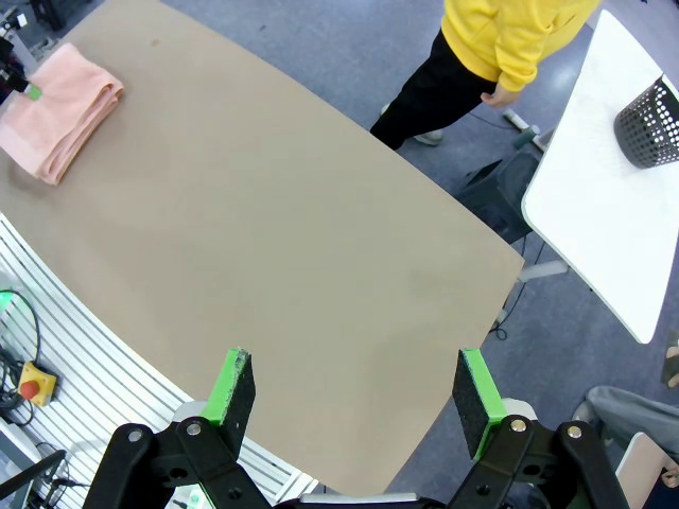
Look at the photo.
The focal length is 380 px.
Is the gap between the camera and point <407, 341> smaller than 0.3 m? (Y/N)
N.
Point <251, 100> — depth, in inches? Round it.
28 in or so.
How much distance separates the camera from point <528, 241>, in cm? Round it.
Roughly 178 cm from the viewpoint.
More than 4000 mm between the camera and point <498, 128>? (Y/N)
N.
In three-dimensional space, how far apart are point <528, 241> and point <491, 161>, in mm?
They're about 448 mm apart.
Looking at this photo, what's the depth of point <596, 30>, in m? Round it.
It's 0.98 m away.
